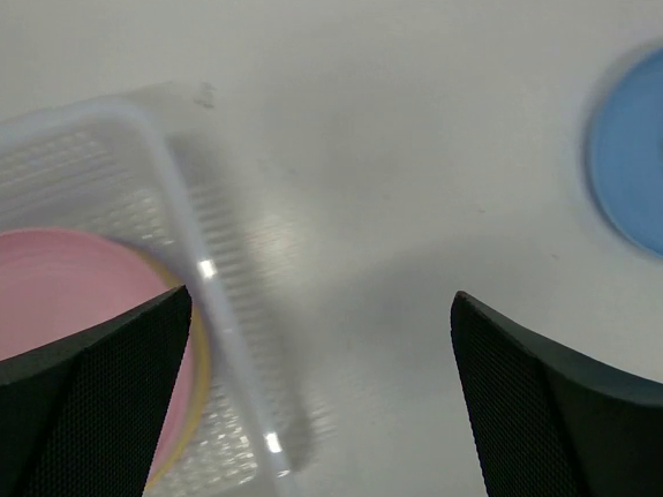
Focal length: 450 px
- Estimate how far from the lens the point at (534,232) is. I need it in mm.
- 408 mm
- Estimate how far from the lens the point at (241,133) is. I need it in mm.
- 403 mm
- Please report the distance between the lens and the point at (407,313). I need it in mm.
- 401 mm
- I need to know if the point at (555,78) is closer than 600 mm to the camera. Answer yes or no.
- Yes
